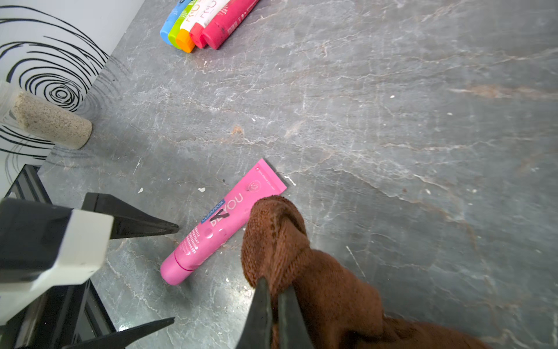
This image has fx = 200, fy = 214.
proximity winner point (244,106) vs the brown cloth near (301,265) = brown cloth near (301,265)
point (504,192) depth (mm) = 138
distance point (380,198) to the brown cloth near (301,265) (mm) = 117
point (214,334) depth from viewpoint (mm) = 189
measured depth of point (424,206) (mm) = 154
